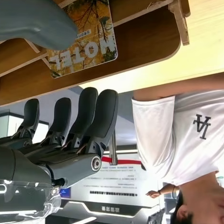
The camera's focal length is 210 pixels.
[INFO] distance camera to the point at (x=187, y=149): 659 millimeters
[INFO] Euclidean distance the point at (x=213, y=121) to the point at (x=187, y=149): 109 millimeters
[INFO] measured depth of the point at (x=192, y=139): 658 millimeters
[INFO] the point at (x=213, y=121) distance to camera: 659 millimeters
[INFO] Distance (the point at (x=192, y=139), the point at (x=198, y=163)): 76 millimeters
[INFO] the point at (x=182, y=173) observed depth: 672 millimeters
